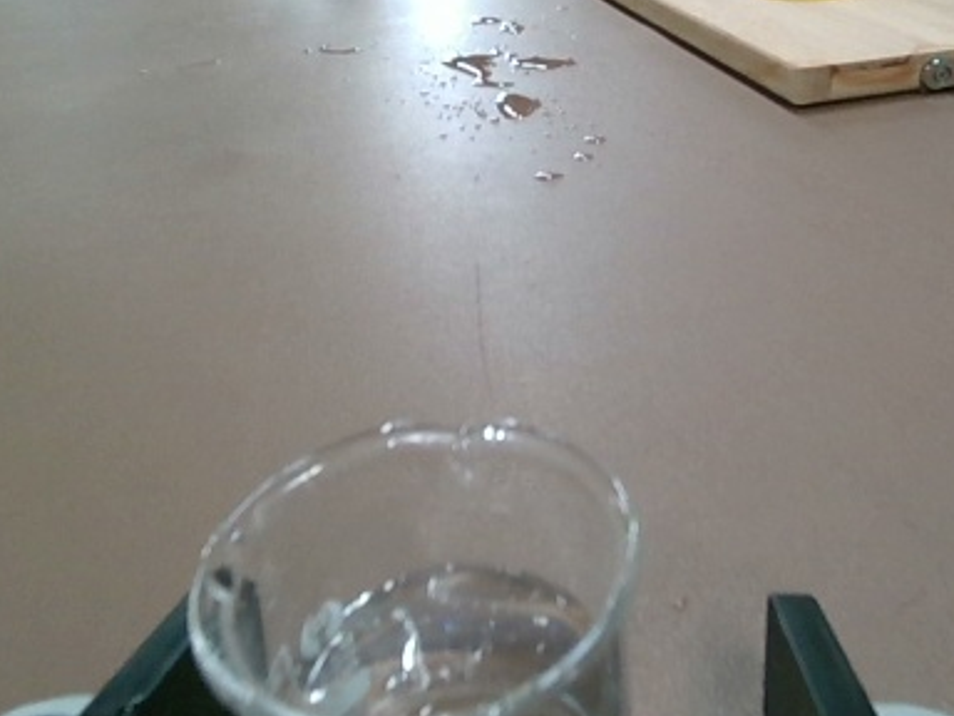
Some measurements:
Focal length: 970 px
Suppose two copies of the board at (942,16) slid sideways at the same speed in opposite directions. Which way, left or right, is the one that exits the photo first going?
Right

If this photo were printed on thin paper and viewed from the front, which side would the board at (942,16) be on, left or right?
Right

